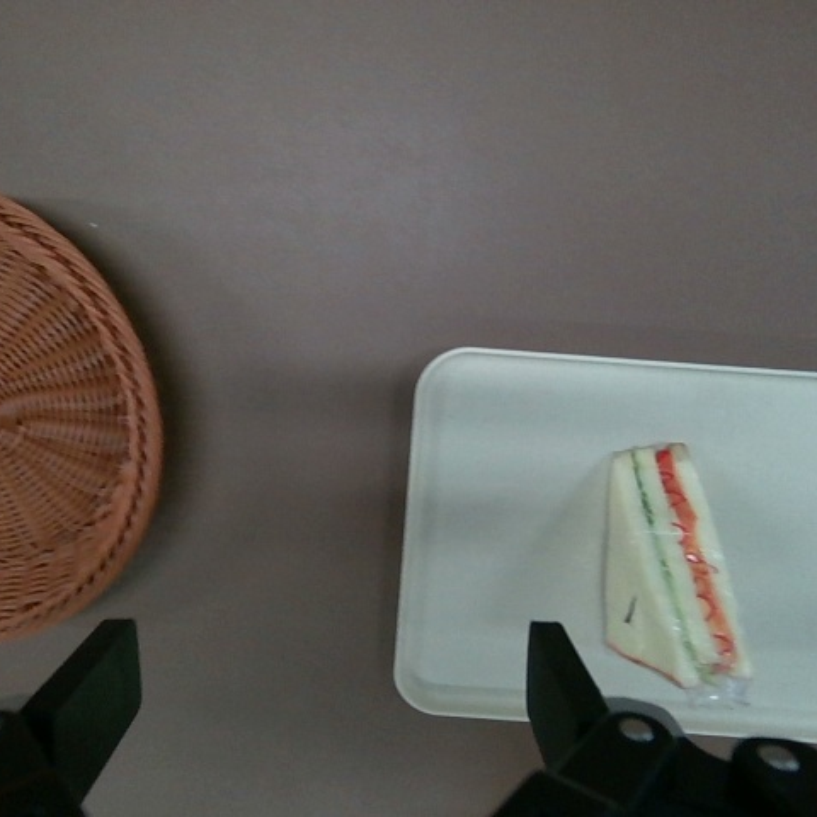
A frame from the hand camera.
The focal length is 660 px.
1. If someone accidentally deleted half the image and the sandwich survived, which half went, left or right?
Left.
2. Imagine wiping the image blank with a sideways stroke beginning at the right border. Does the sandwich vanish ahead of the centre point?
Yes.
